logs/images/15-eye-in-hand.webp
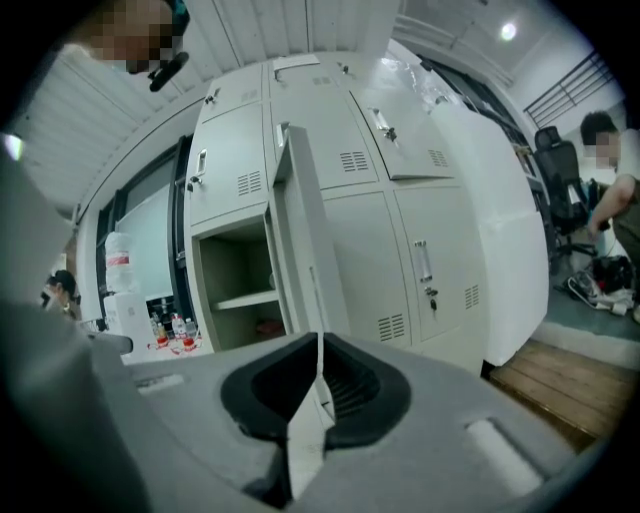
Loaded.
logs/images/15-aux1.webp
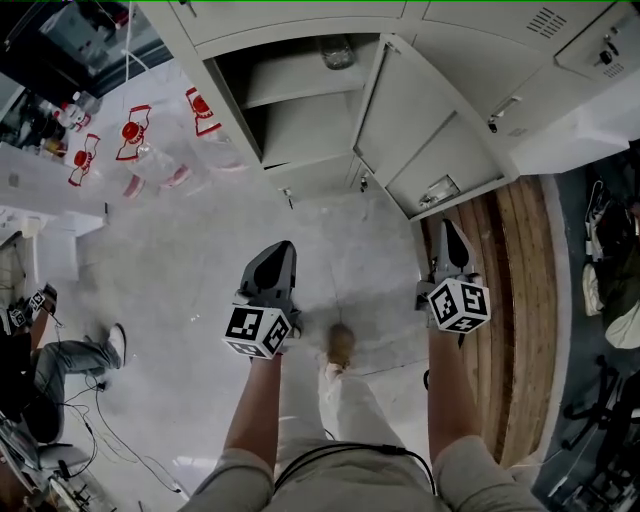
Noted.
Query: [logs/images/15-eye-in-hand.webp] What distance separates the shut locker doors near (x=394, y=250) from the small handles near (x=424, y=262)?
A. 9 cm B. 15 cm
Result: A.
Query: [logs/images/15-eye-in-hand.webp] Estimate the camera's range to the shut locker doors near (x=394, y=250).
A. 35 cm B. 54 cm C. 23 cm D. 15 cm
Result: A.
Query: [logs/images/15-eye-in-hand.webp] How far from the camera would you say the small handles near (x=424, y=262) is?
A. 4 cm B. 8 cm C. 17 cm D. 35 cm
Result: D.
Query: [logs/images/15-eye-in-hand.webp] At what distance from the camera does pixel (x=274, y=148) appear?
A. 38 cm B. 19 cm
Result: A.
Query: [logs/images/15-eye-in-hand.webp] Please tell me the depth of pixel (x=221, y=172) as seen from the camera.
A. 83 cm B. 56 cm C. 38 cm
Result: C.
